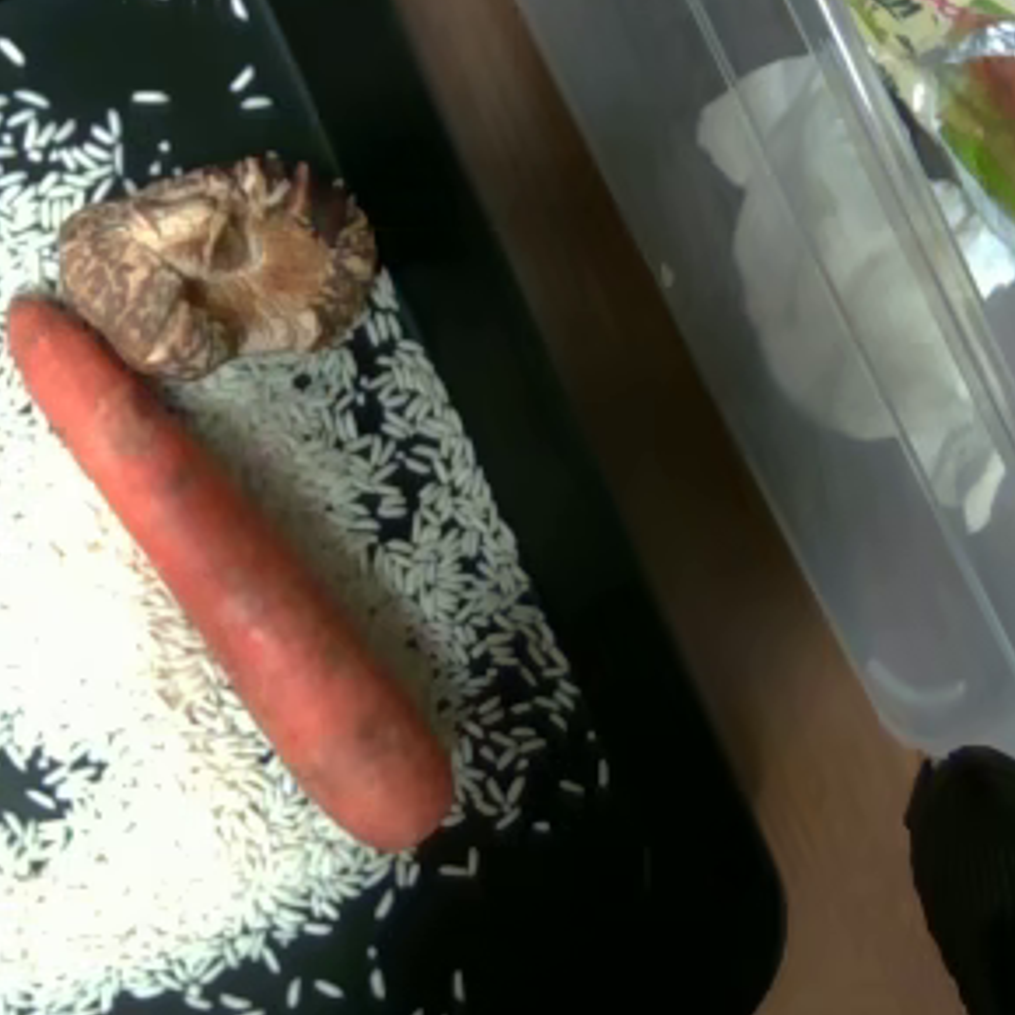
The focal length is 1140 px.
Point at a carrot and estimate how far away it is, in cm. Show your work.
Pixel: (330, 708)
Edge pixels: (15, 302), (426, 833)
Apparent span = sqrt((426 - 15)^2 + (833 - 302)^2) = 671 px
Physical span: about 13.6 cm
Depth = focal length * physical span / apparent span = 1140 * 13.6 / 671 = 23.1 cm
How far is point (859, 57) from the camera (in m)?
0.181
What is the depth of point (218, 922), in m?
0.244
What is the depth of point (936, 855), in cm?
9.4
